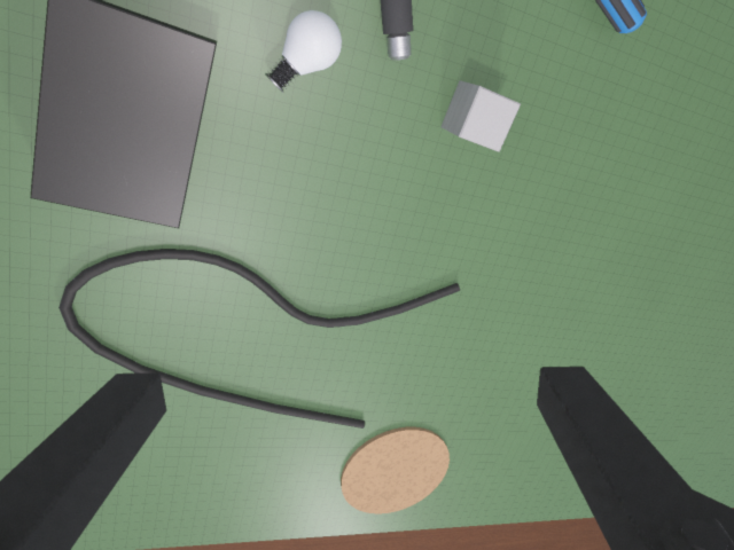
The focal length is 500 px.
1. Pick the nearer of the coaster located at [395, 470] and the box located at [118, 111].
box
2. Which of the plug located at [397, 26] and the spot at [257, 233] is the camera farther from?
spot at [257, 233]
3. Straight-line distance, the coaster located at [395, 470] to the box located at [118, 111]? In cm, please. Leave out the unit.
36.2
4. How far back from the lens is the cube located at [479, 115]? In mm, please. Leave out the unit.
296
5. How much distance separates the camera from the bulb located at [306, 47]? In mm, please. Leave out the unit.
259
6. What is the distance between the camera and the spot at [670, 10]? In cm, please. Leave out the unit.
32.9
